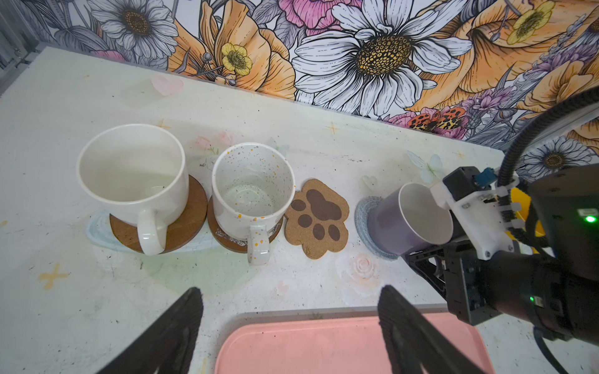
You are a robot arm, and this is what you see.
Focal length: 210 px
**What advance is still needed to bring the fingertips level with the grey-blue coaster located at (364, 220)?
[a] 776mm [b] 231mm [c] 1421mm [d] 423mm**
[b]

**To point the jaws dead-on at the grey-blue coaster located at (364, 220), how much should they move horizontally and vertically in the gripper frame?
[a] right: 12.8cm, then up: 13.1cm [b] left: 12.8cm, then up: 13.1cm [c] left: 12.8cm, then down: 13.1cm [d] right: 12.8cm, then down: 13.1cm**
[d]

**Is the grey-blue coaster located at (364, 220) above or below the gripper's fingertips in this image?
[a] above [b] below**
[a]

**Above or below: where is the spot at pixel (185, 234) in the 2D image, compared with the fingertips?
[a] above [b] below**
[a]

